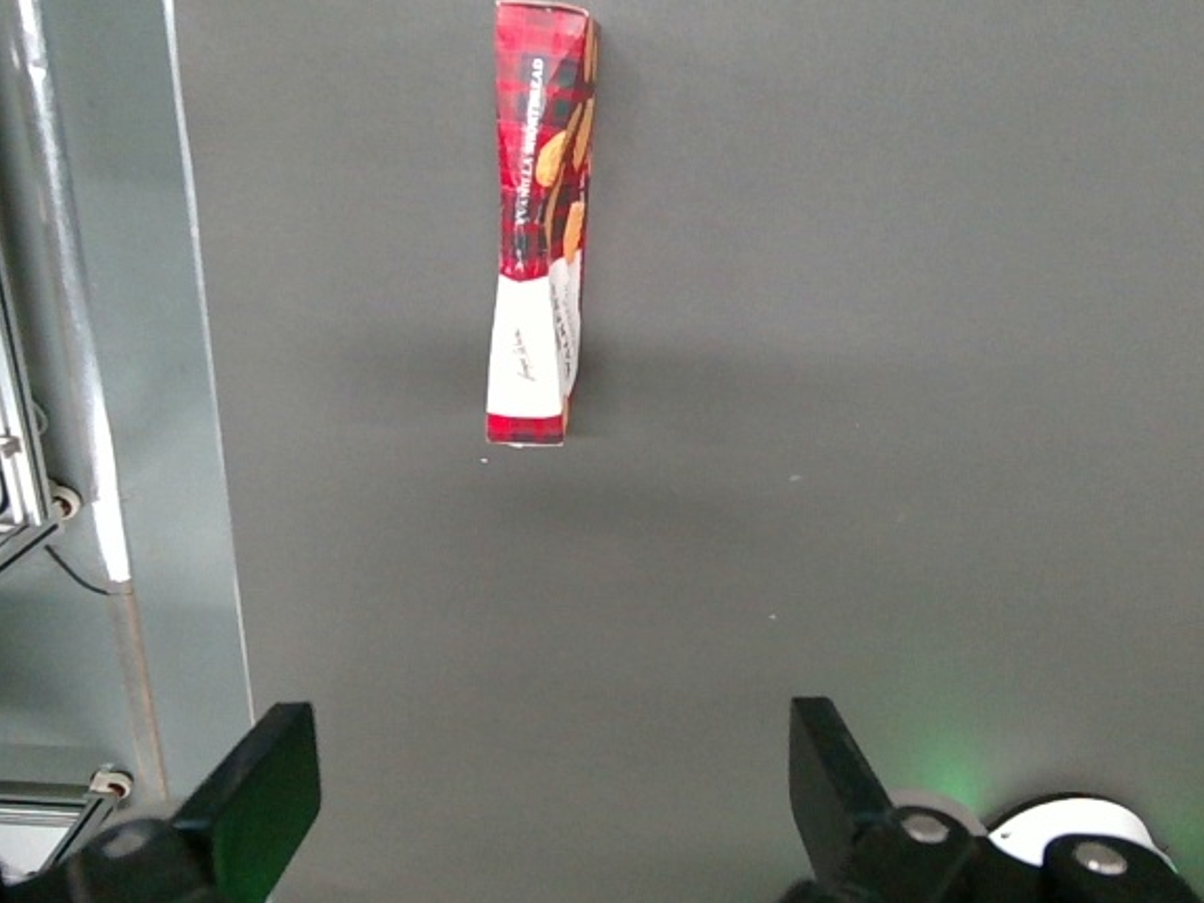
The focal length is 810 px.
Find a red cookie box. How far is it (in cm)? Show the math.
Location: (543, 227)
Edge pixels: (537, 445), (547, 3)
Span in pixels = √((547 - 537)² + (445 - 3)²) = 442 px
Physical span ≈ 21.3 cm
Distance from the camera = focal length × physical span / span in pixels = 810 × 21.3 / 442 = 39.0 cm
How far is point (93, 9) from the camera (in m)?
1.163
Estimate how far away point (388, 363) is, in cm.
52.7
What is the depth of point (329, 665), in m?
0.624
